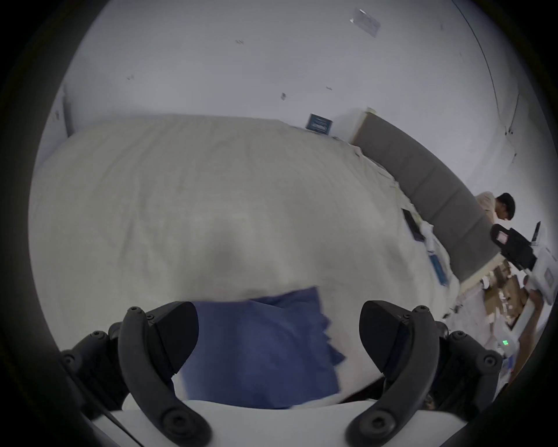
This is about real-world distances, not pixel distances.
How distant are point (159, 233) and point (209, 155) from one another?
0.982 feet

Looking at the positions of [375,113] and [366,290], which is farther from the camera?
[375,113]

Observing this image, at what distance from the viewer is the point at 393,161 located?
74.7cm

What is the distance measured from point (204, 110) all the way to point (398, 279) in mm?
1216

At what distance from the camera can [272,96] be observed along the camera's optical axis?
0.81 m

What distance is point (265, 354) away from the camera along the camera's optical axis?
0.19 metres

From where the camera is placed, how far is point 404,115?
97.4 cm

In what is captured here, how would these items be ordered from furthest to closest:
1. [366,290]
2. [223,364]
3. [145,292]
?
[366,290] > [145,292] > [223,364]

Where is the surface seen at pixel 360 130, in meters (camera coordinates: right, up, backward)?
(0.579, 0.670, -0.972)

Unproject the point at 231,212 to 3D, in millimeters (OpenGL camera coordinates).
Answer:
(-102, 25, -340)

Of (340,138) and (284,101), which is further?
(340,138)

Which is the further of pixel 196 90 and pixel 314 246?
pixel 196 90

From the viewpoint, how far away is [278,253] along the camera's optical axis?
0.31m

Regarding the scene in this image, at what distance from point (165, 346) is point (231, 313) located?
7.30 inches

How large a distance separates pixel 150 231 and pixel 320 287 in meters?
0.34

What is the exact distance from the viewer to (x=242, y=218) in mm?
340

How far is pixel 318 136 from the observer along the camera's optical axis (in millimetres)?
923

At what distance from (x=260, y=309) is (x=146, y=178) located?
0.40 meters

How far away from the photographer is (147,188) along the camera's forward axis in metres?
0.30

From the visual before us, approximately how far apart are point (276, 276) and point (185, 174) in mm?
335

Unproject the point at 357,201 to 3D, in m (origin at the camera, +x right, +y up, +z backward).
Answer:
(0.267, 0.078, -0.523)

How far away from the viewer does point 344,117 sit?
993 millimetres

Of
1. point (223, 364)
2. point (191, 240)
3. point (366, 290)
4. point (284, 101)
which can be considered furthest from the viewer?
point (284, 101)
